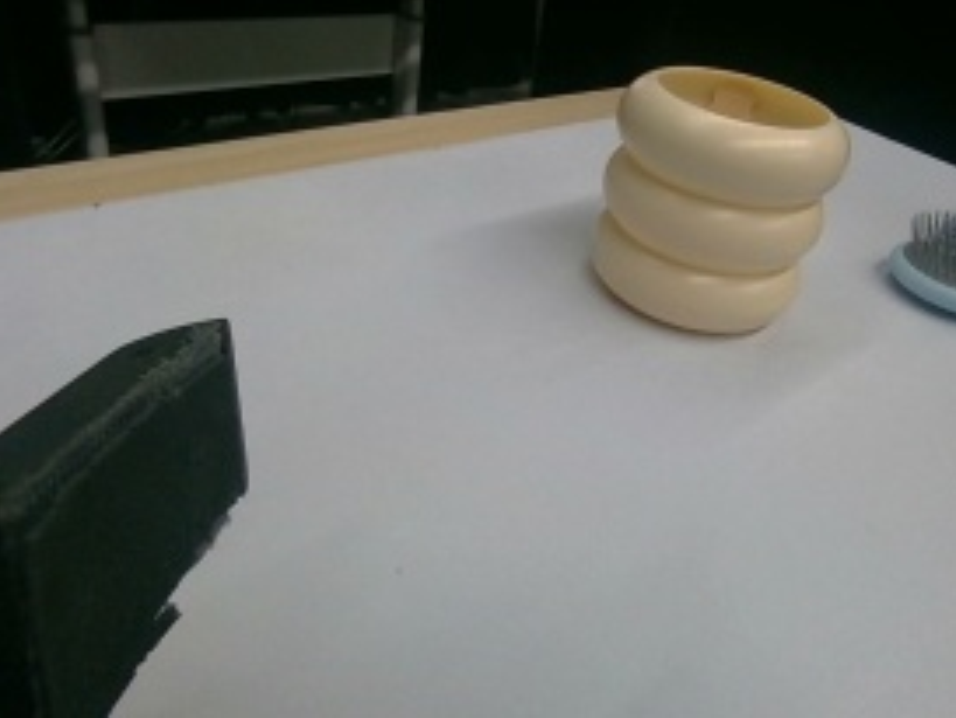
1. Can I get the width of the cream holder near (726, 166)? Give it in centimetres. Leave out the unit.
9.8
